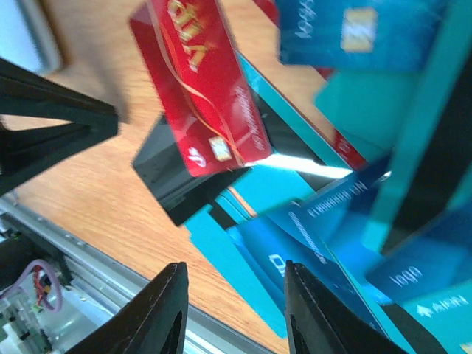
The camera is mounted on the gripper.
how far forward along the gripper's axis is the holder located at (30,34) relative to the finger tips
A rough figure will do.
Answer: 14 cm
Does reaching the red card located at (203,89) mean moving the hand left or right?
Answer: left
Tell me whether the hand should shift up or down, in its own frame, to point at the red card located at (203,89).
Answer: up
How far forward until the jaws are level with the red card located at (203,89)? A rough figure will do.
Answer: 6 cm
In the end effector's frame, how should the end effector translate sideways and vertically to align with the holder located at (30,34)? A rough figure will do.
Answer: left by 14 cm and up by 7 cm
